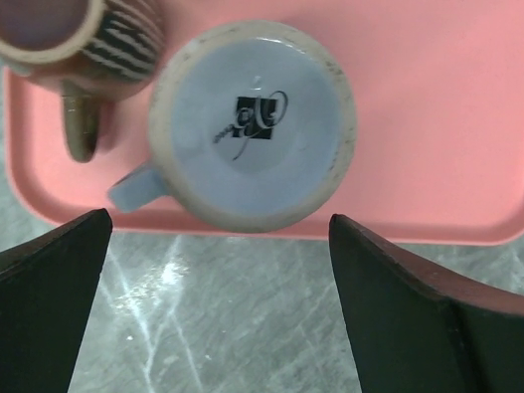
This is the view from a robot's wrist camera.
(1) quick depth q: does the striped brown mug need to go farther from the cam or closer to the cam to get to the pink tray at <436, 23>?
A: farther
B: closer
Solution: A
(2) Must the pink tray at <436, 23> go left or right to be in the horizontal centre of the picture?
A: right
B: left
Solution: B
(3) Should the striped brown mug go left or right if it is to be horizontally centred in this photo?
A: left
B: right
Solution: B
